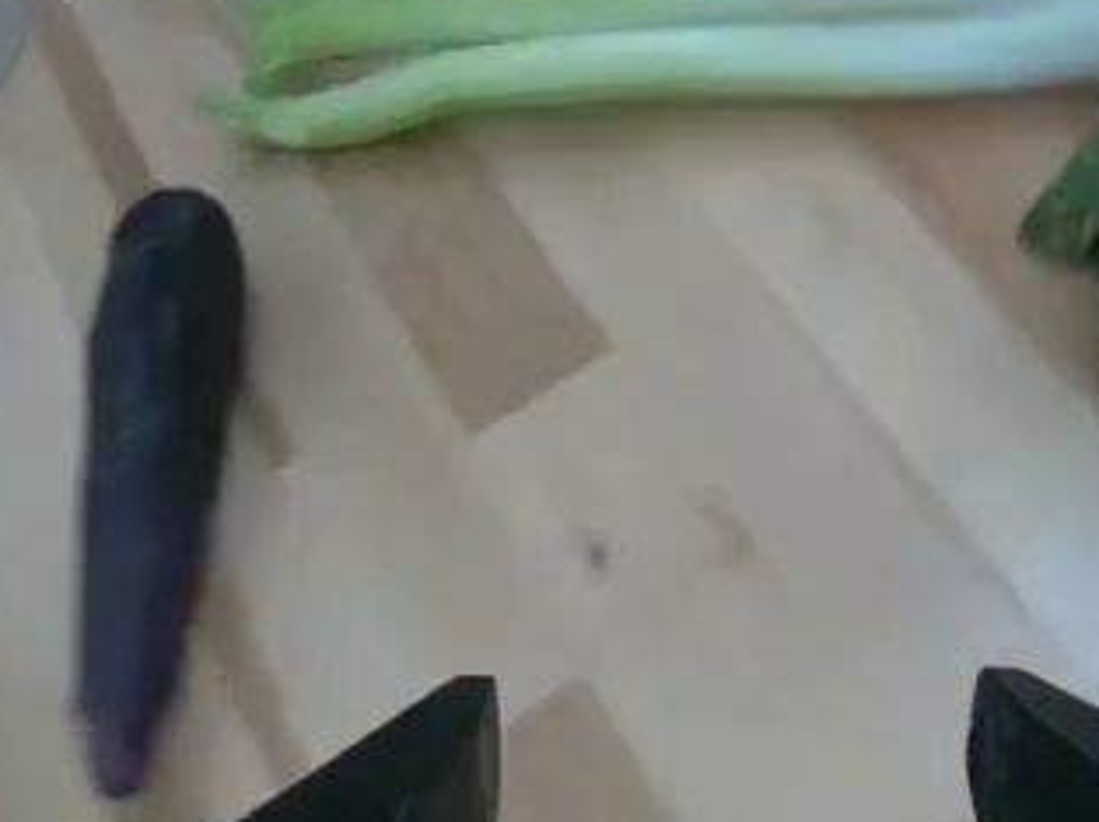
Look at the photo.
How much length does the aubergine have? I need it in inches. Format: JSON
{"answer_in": 6.3}
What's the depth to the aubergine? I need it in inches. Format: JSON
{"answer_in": 11.9}
